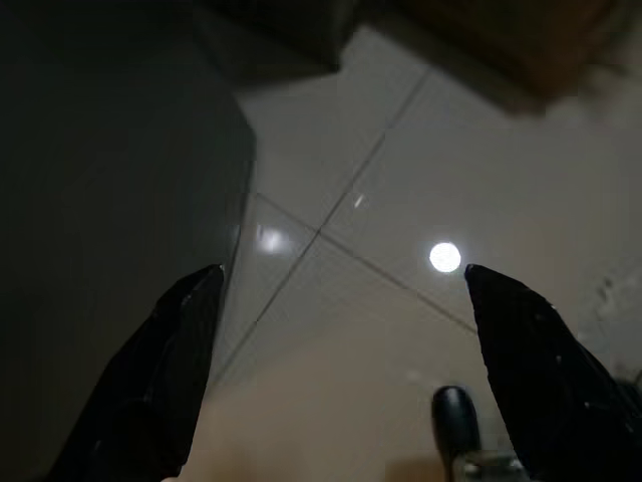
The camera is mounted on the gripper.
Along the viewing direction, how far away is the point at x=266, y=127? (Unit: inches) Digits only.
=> 34.2
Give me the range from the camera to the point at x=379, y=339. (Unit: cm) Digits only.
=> 73.1
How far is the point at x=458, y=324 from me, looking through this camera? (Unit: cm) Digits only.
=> 71.9
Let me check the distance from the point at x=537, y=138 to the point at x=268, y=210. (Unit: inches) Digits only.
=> 22.3
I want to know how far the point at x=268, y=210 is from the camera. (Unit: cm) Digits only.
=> 82.3
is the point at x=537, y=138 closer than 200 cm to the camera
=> Yes
